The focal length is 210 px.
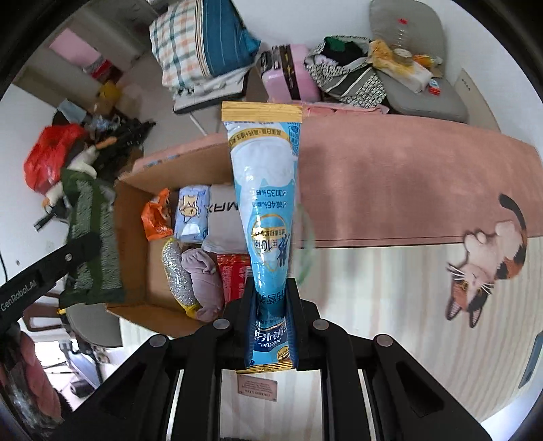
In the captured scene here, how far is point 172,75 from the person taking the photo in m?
0.751

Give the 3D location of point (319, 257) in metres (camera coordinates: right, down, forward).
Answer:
(0.071, 0.042, 0.299)

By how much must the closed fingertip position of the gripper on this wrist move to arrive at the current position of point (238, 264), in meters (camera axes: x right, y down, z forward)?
(-0.045, 0.012, 0.153)

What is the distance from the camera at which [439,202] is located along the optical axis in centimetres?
25.5

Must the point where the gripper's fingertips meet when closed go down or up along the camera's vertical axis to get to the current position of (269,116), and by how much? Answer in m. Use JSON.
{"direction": "up", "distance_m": 0.089}

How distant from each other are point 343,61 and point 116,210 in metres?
0.977

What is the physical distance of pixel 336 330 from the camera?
7.0 cm

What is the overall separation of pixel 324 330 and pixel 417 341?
0.963 feet

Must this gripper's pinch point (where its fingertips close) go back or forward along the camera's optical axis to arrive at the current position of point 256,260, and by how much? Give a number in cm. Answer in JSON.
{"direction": "back", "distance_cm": 3.3}

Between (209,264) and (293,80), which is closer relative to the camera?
(209,264)

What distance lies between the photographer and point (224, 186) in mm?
298

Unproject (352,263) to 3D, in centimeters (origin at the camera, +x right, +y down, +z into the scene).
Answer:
(11.7, 5.0, 28.5)

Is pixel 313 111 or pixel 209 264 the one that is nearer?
pixel 209 264

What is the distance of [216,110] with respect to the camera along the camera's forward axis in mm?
1357

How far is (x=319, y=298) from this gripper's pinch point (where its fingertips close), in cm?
18.6

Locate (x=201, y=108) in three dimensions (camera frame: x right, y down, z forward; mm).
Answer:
(-352, -610, 898)

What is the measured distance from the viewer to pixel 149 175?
1.083 ft

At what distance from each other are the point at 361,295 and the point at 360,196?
147mm

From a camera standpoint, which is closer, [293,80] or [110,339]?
[110,339]

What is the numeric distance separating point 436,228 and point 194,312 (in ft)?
1.323

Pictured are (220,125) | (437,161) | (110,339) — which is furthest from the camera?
(220,125)

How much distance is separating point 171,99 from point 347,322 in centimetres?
221.2

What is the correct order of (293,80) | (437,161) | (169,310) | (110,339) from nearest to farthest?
(437,161)
(169,310)
(110,339)
(293,80)

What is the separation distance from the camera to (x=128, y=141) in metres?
1.389

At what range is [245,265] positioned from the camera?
0.280 m

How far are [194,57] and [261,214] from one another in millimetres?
1030

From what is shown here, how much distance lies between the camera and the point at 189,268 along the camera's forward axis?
0.302 metres
